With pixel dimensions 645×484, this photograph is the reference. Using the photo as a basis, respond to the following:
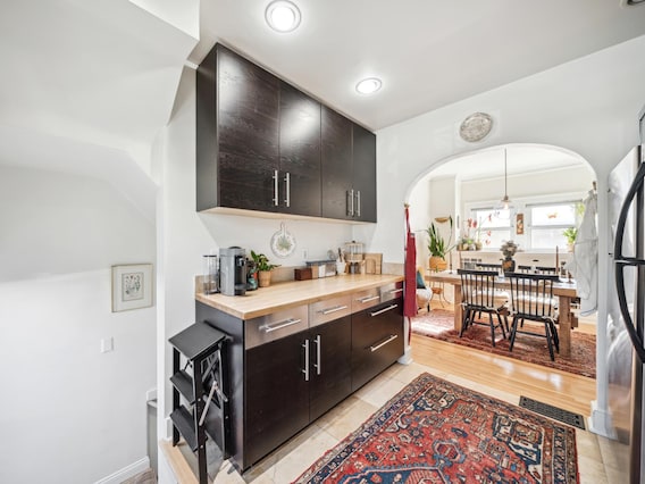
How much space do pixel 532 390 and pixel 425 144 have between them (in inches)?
94.3

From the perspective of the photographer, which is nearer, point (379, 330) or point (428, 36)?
point (428, 36)

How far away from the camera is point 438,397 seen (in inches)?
84.1

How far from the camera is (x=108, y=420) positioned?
6.78 feet

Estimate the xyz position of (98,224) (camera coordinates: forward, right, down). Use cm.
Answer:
(200, -187, -14)

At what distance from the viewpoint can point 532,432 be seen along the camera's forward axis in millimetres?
1774

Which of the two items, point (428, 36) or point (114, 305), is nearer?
point (428, 36)

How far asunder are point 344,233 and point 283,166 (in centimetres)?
136

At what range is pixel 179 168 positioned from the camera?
5.47 ft

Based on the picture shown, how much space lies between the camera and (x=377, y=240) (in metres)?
2.93

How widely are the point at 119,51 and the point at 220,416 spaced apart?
193cm

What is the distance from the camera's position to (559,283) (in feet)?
10.5

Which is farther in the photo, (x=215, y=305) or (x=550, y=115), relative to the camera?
(x=550, y=115)

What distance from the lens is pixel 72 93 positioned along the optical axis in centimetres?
119

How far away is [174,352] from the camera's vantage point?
5.05ft

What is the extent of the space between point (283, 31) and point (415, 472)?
262 cm

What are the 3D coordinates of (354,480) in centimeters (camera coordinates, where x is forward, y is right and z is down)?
(137, 17, 128)

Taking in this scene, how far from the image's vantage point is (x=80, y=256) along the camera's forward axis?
1919mm

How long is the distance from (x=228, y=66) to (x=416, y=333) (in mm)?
3717

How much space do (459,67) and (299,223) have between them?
1.75 metres

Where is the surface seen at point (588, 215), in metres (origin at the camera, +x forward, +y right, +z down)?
(2.01, 1.97, -0.20)
